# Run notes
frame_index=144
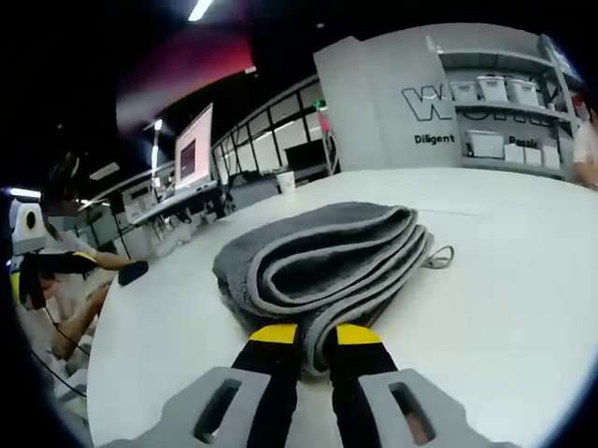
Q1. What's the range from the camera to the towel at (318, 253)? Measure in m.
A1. roughly 0.117 meters

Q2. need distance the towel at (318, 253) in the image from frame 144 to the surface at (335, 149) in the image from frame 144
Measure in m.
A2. roughly 2.820 meters

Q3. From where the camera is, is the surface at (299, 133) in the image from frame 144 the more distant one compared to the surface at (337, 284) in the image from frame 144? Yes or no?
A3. yes

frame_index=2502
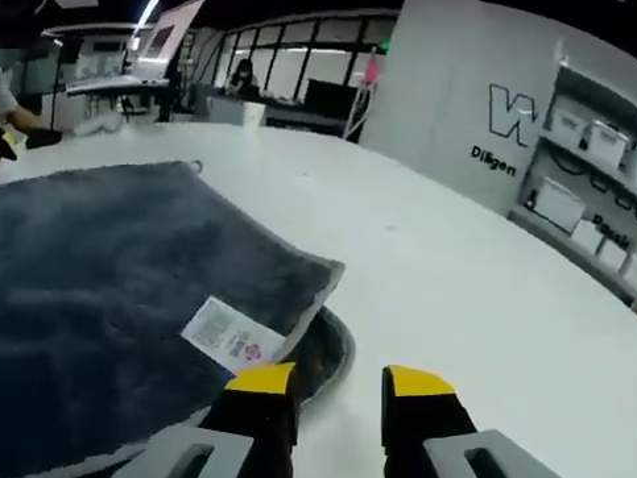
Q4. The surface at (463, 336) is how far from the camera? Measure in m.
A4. roughly 0.211 meters

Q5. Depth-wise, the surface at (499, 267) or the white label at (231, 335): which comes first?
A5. the white label at (231, 335)

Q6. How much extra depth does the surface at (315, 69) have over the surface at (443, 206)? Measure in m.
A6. roughly 3.221 meters

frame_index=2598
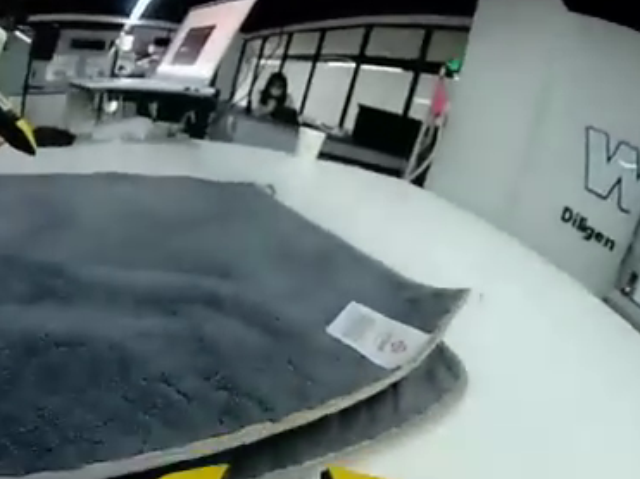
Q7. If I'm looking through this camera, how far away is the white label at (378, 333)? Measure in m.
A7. roughly 0.201 meters

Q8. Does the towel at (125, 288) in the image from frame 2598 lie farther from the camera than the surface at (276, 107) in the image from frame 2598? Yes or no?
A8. no

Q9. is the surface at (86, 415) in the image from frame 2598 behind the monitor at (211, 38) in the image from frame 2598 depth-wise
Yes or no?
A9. no

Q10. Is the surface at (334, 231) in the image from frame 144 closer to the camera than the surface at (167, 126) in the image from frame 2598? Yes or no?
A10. yes

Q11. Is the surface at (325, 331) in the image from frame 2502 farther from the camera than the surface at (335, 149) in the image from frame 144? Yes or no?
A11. no

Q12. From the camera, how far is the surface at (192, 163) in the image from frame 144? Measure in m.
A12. roughly 0.541 meters

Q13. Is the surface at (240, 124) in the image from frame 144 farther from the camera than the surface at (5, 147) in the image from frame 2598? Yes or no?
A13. yes

